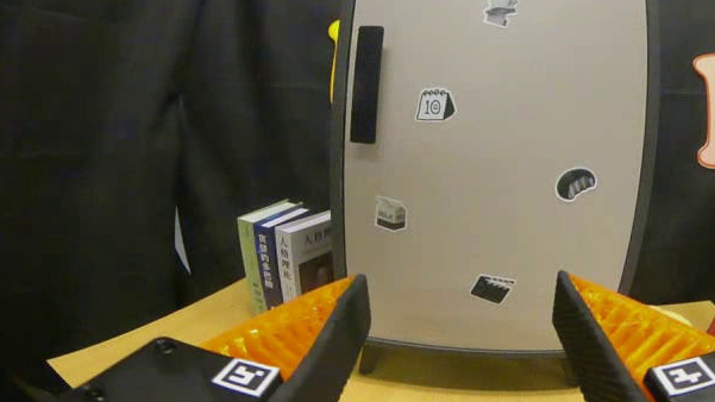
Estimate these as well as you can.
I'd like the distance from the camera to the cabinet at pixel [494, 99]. Around 0.367 m
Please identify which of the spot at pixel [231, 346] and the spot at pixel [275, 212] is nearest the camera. The spot at pixel [231, 346]
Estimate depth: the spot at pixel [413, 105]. Around 0.396 m
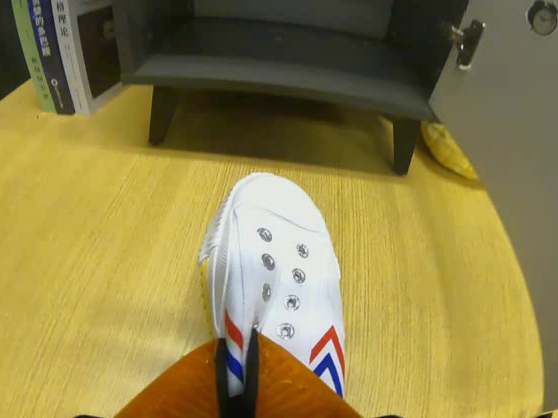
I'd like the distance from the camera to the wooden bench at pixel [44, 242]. Around 0.269 m
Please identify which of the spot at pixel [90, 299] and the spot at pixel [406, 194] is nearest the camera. The spot at pixel [90, 299]
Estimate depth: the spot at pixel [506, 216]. Around 0.212 m
